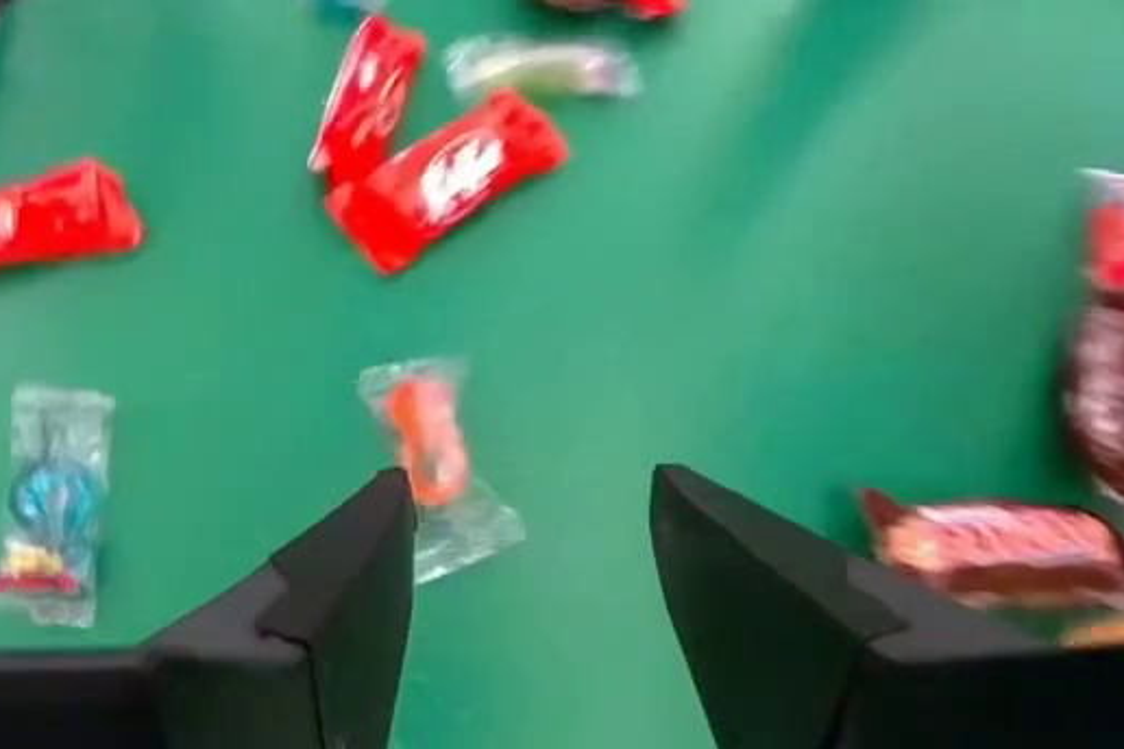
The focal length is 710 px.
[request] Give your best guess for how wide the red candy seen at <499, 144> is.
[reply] 0.034 meters.
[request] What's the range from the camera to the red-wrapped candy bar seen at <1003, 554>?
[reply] 0.229 meters.
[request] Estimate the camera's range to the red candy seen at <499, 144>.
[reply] 0.278 meters.
